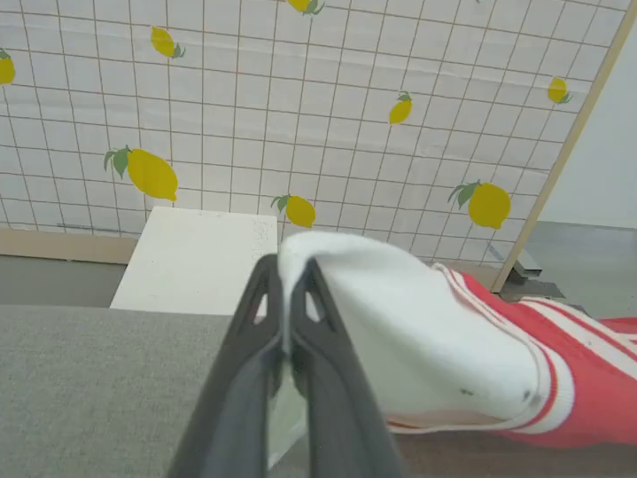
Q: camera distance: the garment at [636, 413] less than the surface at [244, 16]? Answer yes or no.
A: yes
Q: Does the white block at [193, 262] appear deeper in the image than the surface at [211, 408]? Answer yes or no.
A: yes
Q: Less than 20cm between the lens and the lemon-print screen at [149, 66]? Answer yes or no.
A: no
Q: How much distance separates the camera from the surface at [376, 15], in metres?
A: 0.599m
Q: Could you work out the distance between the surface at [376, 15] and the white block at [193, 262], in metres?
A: 0.435m
